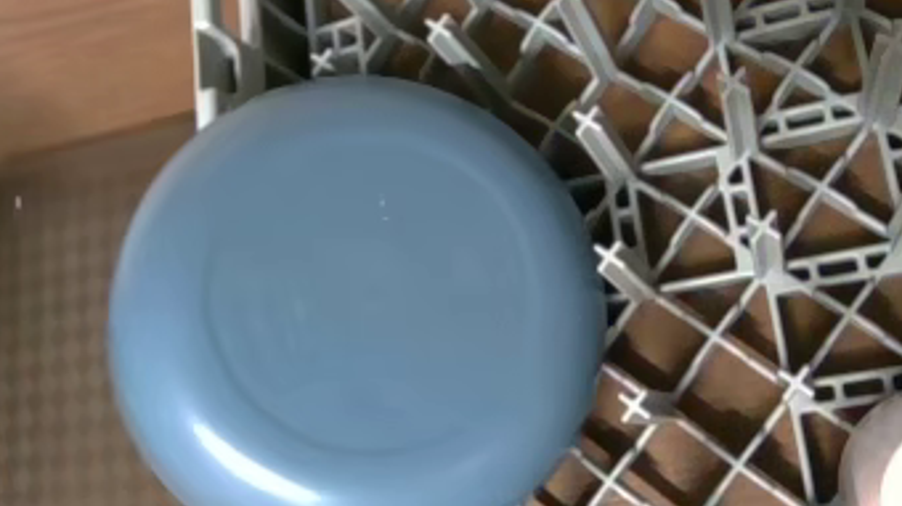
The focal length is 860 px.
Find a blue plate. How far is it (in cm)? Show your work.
Location: (359, 305)
Edge pixels: (121, 264), (592, 381)
Size in the image = √((592 - 121)² + (381 - 264)²) = 485 px
Real size ≈ 17.5 cm
Distance from the camera = focal length · real size / size in the image = 860 · 17.5 / 485 = 31.0 cm
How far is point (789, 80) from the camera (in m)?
0.367
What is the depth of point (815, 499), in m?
0.345
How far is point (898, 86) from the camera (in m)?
0.316
